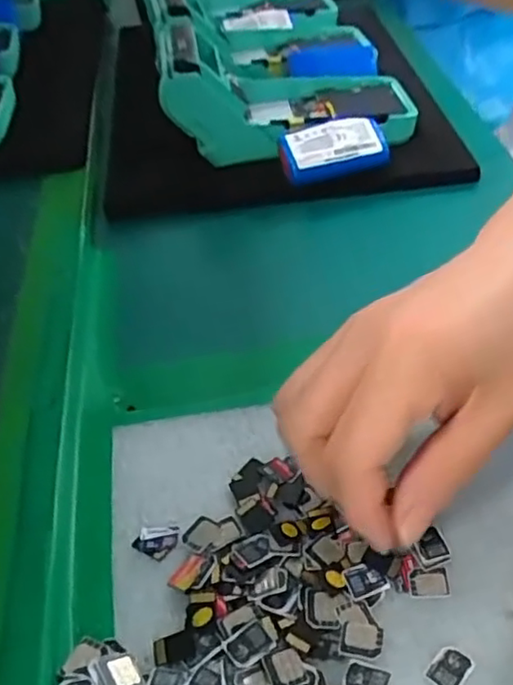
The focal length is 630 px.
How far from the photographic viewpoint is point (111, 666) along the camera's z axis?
202 mm

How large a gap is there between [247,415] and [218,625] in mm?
104

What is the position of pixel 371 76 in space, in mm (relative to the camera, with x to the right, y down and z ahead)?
(90, -196, 515)

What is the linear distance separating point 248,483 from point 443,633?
0.100 metres

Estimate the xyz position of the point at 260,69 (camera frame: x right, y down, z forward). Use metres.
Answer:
(0.007, -0.199, 0.526)

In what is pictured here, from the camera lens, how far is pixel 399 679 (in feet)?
0.618

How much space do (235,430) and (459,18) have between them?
0.756 meters

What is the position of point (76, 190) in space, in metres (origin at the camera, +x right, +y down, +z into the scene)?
(-0.112, -0.091, 0.449)

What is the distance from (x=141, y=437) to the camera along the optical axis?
286 millimetres

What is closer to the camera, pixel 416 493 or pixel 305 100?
pixel 416 493

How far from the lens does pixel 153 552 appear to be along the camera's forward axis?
23.8 centimetres

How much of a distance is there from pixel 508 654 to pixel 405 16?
2.624 feet

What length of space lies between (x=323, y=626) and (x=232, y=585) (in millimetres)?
36

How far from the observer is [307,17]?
0.622 metres

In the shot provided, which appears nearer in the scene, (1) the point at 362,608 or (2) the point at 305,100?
(1) the point at 362,608

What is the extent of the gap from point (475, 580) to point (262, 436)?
0.112m

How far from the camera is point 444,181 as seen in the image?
438 mm

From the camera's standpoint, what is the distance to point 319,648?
20.0 centimetres

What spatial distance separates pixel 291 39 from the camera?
0.603 m

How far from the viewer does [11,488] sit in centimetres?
25.1
